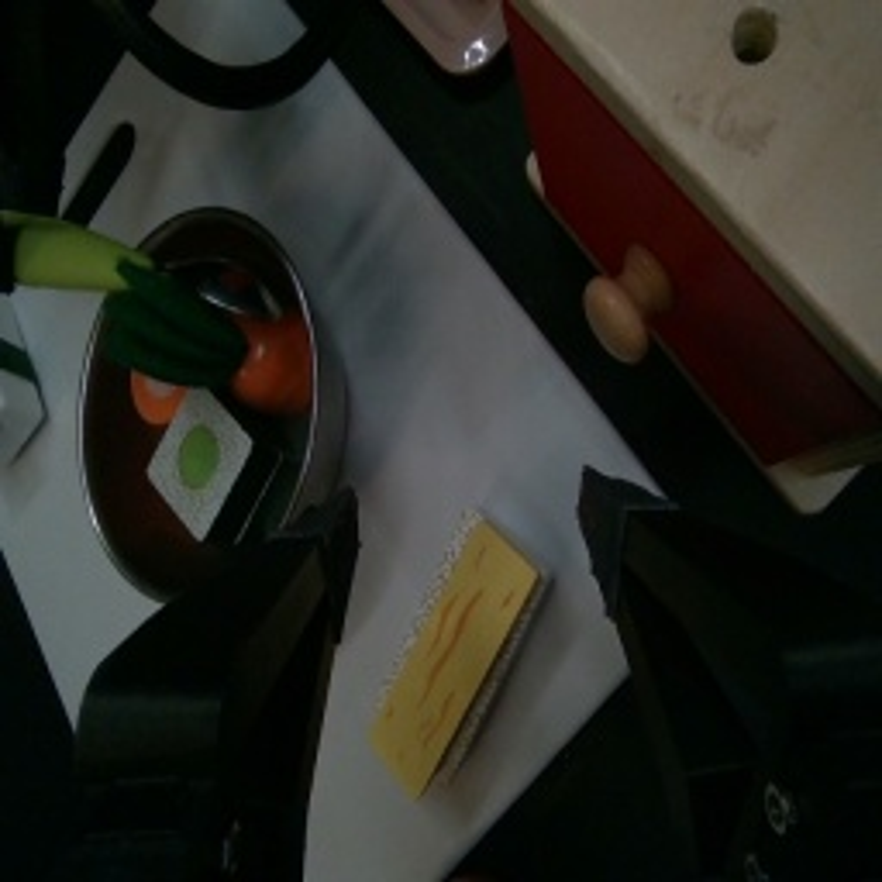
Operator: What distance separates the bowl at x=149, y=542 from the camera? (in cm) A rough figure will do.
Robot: 22 cm
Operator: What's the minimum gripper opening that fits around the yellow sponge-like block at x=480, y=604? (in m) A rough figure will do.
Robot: 0.03 m
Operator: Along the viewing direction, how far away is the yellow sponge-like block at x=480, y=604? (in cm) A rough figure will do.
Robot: 18 cm
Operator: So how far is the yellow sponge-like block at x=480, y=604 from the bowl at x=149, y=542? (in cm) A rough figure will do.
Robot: 14 cm
